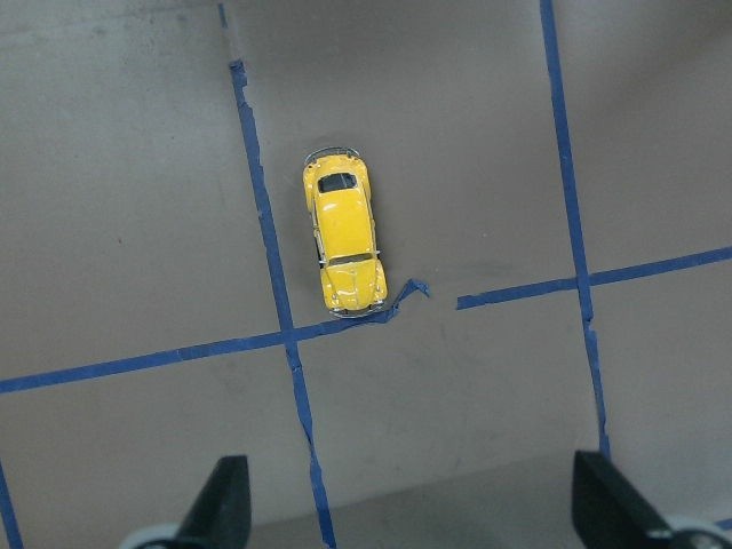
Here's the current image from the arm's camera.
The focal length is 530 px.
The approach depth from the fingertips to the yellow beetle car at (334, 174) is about 0.225 m.
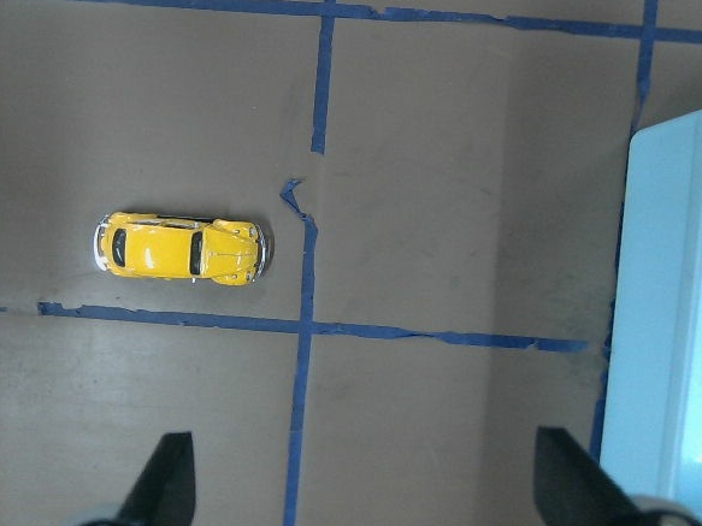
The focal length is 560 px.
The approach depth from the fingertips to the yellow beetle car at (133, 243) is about 0.234 m.
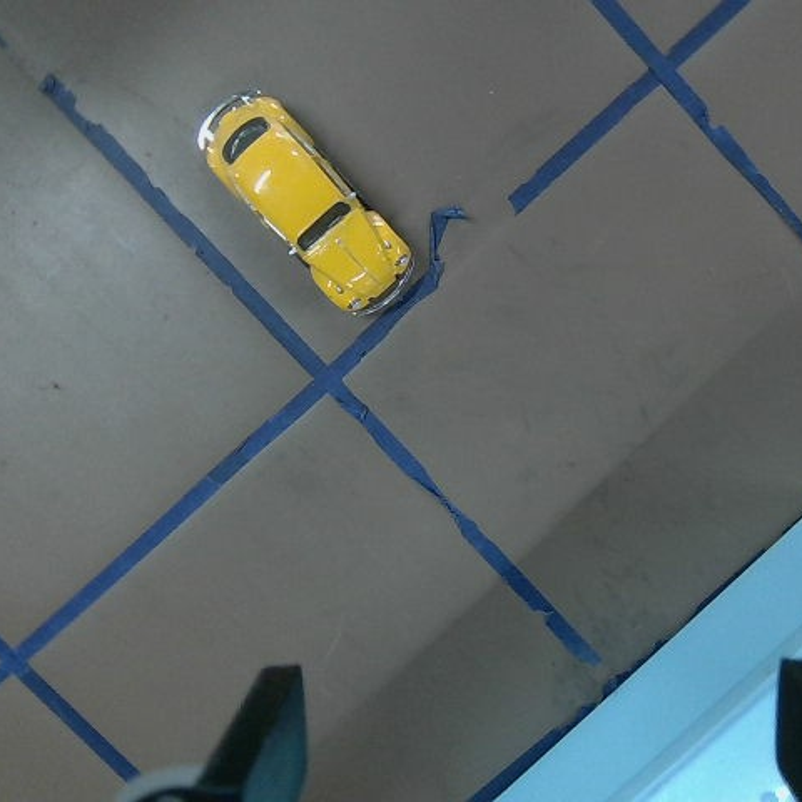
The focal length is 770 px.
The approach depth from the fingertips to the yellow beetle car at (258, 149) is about 0.220 m.
